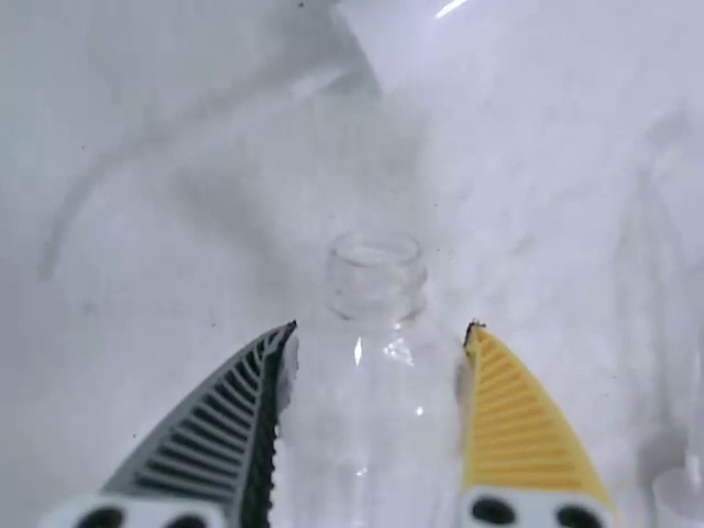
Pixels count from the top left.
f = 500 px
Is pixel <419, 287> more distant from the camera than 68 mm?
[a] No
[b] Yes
[b] Yes
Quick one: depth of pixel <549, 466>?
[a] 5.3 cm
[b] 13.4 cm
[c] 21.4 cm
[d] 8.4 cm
[d] 8.4 cm
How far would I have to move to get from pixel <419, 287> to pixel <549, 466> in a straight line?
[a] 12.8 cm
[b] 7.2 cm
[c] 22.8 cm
[b] 7.2 cm
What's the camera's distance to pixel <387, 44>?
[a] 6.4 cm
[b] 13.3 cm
[b] 13.3 cm
